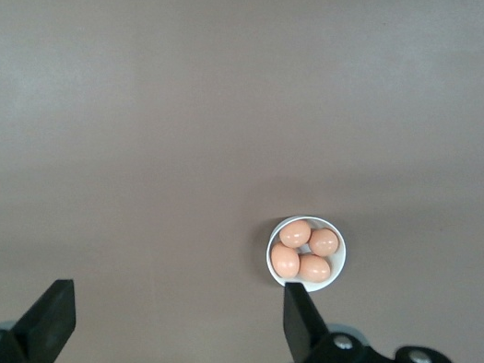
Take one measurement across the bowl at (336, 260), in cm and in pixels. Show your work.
Physical size ≈ 11.3 cm
Edges: (269, 244), (344, 262)
Apparent size = sqrt((344 - 269)^2 + (262 - 244)^2) = 77 px
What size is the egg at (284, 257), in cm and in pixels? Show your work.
Physical size ≈ 4.5 cm
Edges: (284, 246), (284, 277)
Apparent size = 277 - 246 = 31 px
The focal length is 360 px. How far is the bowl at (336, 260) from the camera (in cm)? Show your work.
Distance = focal length * physical size / apparent size = 360 * 11.3 / 77 = 52.8 cm
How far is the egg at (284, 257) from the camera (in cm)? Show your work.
Distance = focal length * physical size / apparent size = 360 * 4.5 / 31 = 52.3 cm
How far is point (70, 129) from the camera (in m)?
0.548
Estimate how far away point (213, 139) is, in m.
0.548
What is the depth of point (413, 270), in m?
0.569
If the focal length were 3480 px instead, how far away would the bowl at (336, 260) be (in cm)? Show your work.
Distance = focal length * physical size / apparent size = 3480 * 11.3 / 77 = 510.7 cm
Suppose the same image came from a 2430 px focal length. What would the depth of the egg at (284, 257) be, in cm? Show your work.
Distance = focal length * physical size / apparent size = 2430 * 4.5 / 31 = 352.7 cm
